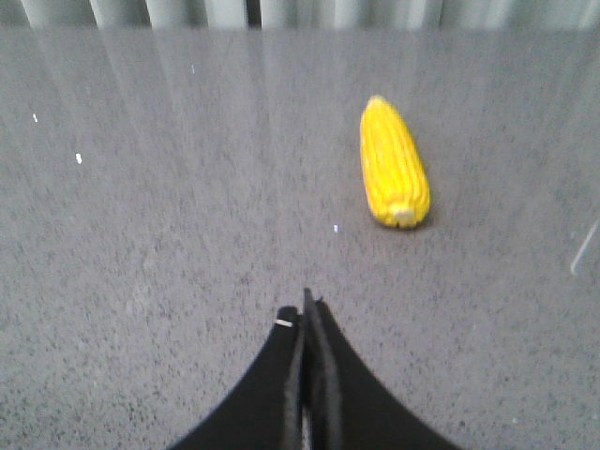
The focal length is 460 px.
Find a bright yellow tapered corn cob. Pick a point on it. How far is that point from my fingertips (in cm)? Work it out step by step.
Where the fingertips would meet: pixel (308, 340), depth ≈ 11.7 cm
Bright yellow tapered corn cob: pixel (394, 166), depth ≈ 38.8 cm
Forward = object depth - fingertip depth = 38.8 - 11.7 = 27.1 cm
Right of the fingertips ≈ 7.9 cm
Down from the fingertips ≈ -7.2 cm
Total distance = √(forward² + right² + down²) = √(27.1² + 7.9² + (-7.2)²) = 29.1 cm
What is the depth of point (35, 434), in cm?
28.2
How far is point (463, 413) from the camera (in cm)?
28.7
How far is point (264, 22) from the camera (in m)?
0.706
